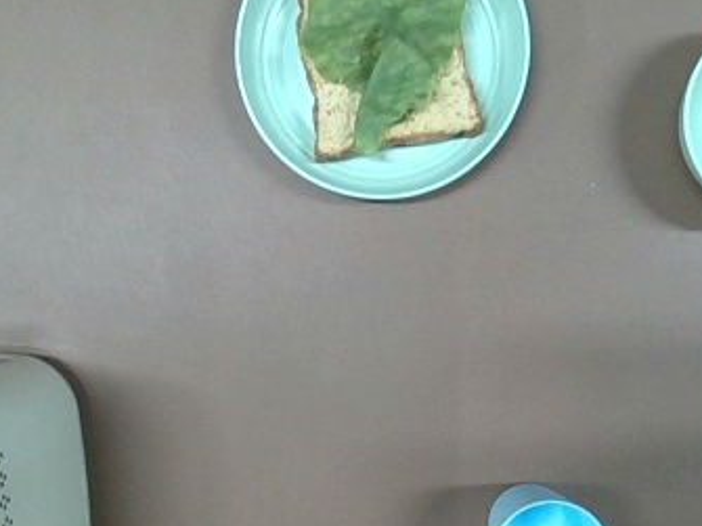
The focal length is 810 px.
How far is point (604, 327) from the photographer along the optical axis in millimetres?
584

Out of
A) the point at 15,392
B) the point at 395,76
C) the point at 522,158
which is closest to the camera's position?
the point at 15,392

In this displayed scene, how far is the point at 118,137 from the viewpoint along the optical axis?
1.964ft

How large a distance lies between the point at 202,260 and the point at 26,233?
131mm

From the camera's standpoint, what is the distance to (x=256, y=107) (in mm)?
576

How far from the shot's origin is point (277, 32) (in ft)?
1.92

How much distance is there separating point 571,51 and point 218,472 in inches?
15.55

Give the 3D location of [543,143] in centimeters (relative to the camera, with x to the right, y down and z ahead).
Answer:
(13.7, -8.3, 58.8)

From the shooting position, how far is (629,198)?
1.920 ft

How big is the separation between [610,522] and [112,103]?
1.559 ft

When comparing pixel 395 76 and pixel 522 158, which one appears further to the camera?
pixel 522 158

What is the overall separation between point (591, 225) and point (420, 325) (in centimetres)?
14.2

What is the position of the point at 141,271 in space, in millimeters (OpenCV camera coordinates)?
(-153, 7, 596)

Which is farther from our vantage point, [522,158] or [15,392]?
[522,158]

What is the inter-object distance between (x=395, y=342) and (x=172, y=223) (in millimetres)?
183

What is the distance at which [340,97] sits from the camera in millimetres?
570

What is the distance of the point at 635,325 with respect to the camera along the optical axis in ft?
1.91

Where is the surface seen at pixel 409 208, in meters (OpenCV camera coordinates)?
(0.042, -0.038, 0.591)

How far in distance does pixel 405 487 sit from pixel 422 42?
0.31 metres

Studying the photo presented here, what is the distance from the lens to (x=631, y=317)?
1.915ft

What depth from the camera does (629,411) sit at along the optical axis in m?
0.58

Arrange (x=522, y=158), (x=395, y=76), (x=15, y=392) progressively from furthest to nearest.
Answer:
(x=522, y=158), (x=395, y=76), (x=15, y=392)
